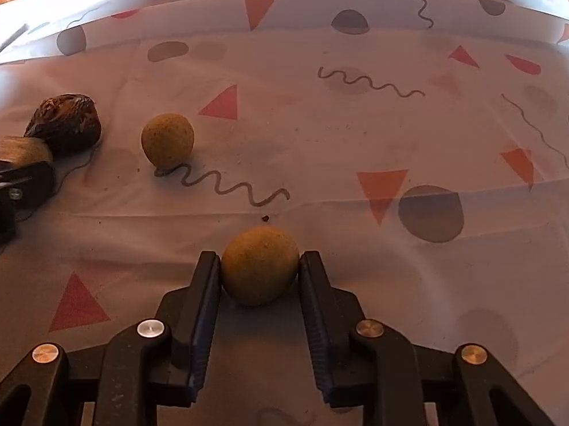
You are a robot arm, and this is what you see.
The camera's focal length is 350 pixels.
Determine whether the tan round fruit is narrower than 0.06 m. Write 1 for yes and 0 for no.
Answer:
1
